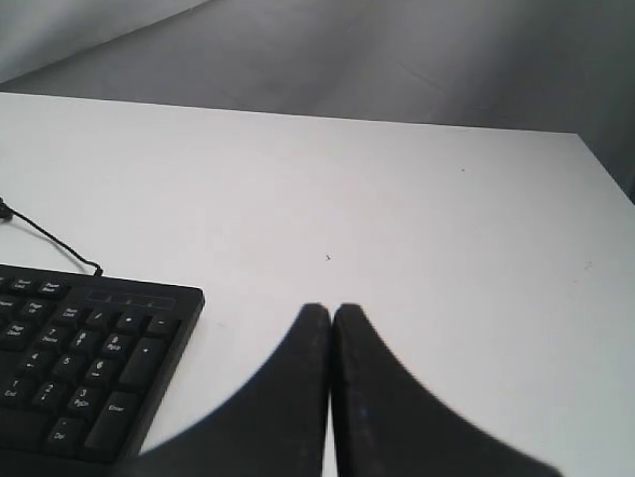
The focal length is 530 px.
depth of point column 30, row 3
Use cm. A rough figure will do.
75 cm

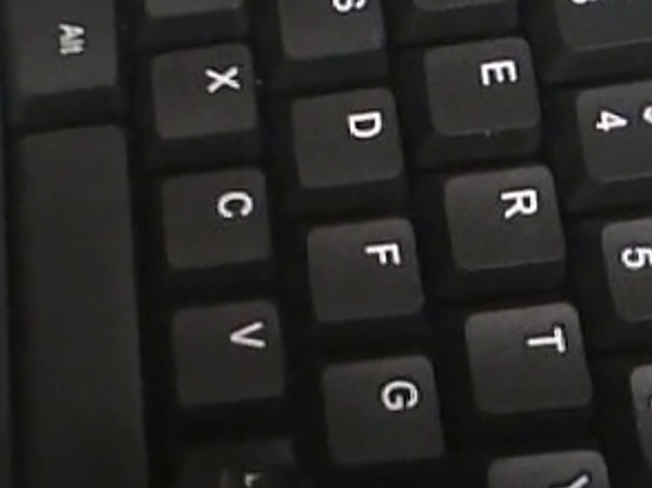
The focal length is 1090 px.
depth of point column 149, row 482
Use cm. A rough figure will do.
14 cm

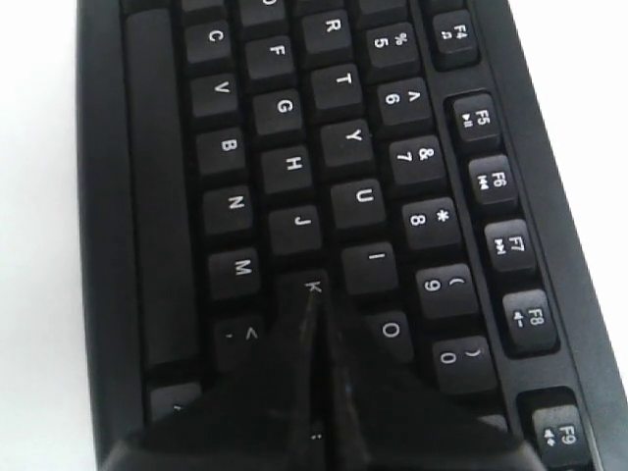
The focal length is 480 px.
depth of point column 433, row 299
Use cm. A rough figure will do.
13 cm

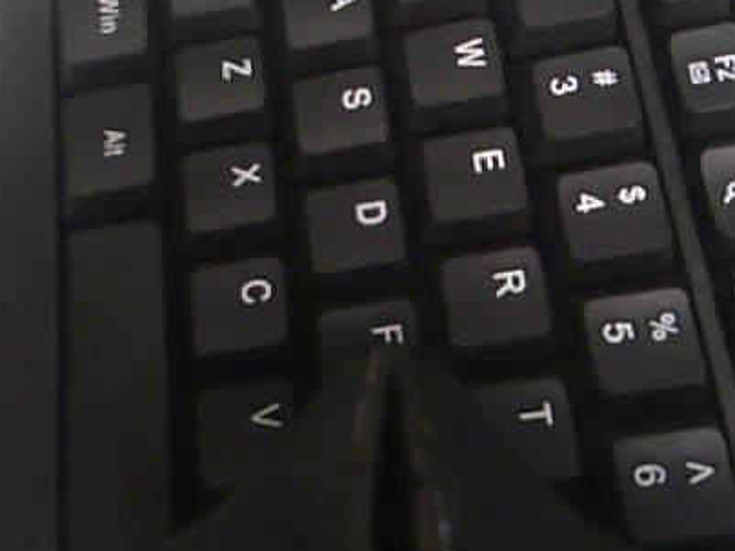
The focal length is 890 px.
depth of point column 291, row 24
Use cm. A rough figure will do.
15 cm

